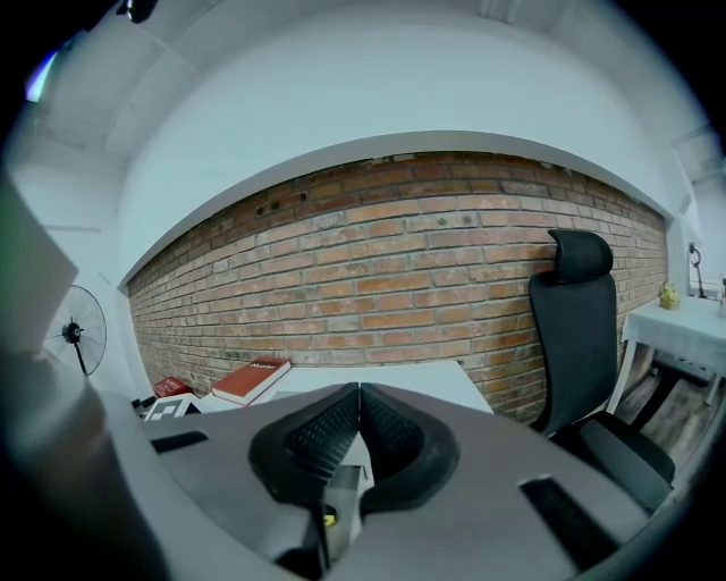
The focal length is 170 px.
how far away is the spot at pixel x=386, y=204 from the camera in this shot
49.3 centimeters

Quick one: depth of the spot at pixel x=482, y=320?
47.9 centimeters

What's the camera's distance to the spot at pixel x=221, y=179?
42.9 centimeters

Checking: how far is the spot at pixel x=406, y=192 from my camera right now?
47.9 centimeters

From where this photo was taken, how far away is the spot at pixel x=303, y=331?
57.1 centimeters

